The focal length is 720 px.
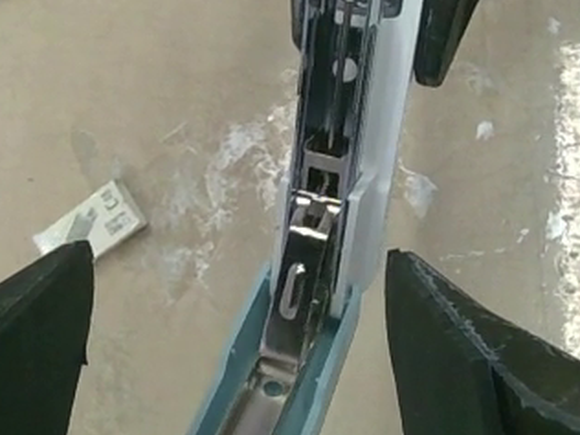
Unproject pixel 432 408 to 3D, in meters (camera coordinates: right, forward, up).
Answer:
(0.022, 0.112, -0.029)

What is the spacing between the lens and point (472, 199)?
14.42 inches

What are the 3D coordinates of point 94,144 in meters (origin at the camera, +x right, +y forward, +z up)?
(-0.112, 0.405, 0.042)

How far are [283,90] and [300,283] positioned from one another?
235mm

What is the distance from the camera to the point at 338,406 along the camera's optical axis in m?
0.356

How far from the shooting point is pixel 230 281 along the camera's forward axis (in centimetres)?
37.7

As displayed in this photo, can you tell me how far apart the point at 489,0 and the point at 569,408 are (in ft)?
1.149

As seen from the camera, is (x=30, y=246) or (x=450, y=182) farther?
(x=30, y=246)

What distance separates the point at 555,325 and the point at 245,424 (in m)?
0.221

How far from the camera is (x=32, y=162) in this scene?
1.342 feet

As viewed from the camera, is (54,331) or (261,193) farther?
(261,193)

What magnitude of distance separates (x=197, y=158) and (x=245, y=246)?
57mm

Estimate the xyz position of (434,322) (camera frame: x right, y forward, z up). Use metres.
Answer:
(0.022, 0.109, -0.015)

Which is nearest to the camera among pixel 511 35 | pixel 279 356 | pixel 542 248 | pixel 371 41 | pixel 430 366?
pixel 430 366

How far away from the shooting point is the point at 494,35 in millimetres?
382

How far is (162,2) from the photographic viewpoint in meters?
0.418

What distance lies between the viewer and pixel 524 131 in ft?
1.212

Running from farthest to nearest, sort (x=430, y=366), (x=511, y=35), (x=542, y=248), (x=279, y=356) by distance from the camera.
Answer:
(x=511, y=35) → (x=542, y=248) → (x=279, y=356) → (x=430, y=366)

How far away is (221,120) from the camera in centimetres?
39.6

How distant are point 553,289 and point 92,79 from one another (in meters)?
0.277

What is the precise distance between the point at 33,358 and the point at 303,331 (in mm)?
80

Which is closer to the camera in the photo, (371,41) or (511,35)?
(371,41)

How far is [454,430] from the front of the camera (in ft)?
0.327
